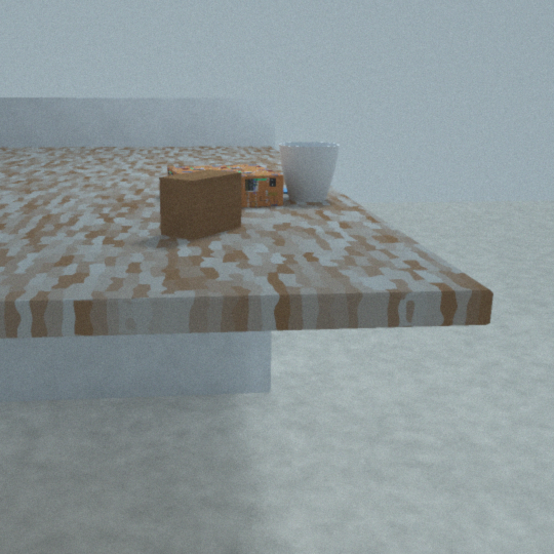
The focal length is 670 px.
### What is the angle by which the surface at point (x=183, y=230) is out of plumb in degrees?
0 degrees

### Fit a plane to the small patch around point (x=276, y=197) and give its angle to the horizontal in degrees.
90 degrees

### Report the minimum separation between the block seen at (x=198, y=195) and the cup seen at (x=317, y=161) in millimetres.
177 millimeters

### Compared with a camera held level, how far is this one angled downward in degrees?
16 degrees

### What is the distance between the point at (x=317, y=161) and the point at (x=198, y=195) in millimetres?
270 millimeters

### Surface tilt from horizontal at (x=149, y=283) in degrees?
0 degrees

